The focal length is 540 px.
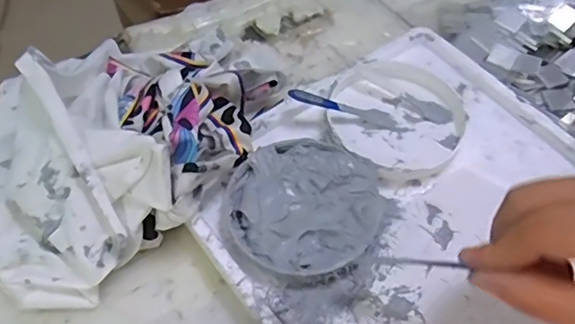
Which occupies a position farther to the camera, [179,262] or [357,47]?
[357,47]

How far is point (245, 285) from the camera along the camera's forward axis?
0.330 meters

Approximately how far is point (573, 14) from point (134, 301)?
412mm

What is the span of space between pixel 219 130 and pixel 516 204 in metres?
0.189

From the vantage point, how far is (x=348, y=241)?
1.125ft

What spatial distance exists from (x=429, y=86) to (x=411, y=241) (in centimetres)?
13.1

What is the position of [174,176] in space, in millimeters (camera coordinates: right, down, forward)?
(-70, 9, 333)

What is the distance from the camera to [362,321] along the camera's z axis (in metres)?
0.327

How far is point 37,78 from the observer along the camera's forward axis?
1.108ft

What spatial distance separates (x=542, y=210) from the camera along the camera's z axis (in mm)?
255

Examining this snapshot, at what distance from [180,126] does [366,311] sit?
0.162 m

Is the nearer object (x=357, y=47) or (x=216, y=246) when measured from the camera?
(x=216, y=246)

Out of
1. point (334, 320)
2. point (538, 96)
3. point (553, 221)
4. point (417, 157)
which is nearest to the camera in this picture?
point (553, 221)

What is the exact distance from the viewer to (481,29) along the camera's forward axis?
18.56 inches

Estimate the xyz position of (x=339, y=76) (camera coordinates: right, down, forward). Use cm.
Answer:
(4.0, -6.6, 42.2)

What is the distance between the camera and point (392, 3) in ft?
1.650

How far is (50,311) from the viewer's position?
0.331 m

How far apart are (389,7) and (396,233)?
0.235 m

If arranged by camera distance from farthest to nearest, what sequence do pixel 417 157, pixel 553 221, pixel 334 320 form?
pixel 417 157, pixel 334 320, pixel 553 221

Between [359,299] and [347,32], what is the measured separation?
9.71 inches

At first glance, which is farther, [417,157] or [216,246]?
[417,157]

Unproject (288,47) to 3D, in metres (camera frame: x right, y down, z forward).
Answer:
(0.001, -0.100, 0.472)

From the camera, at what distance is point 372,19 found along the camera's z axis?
0.489 meters
